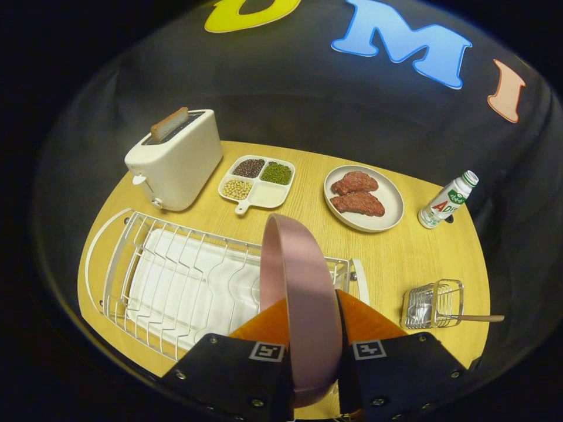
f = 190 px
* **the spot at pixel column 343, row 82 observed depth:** 347 millimeters
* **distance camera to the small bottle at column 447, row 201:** 287 millimeters
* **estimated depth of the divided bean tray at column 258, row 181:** 407 millimeters
